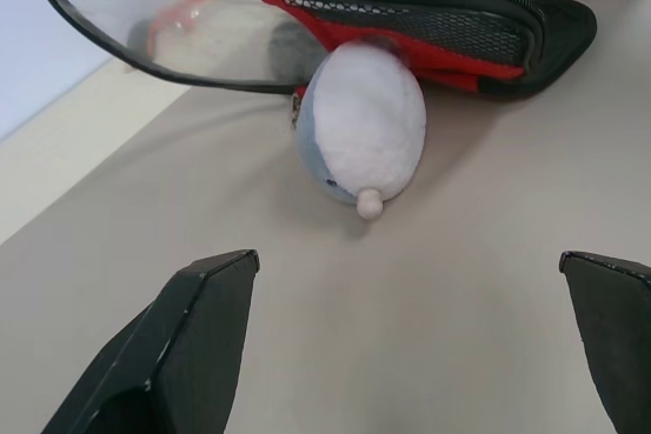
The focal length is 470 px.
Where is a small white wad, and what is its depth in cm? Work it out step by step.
Location: (363, 125)
Opposite edges: (321, 185), (404, 65)
Size in pixels = sqrt((404 - 321)**2 + (185 - 65)**2) = 146 px
Real size ~ 7.5 cm
Depth = focal length * real size / size in pixels = 470 * 7.5 / 146 = 24.1 cm
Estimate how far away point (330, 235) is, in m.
0.256
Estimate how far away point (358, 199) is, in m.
0.239
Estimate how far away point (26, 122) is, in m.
0.493
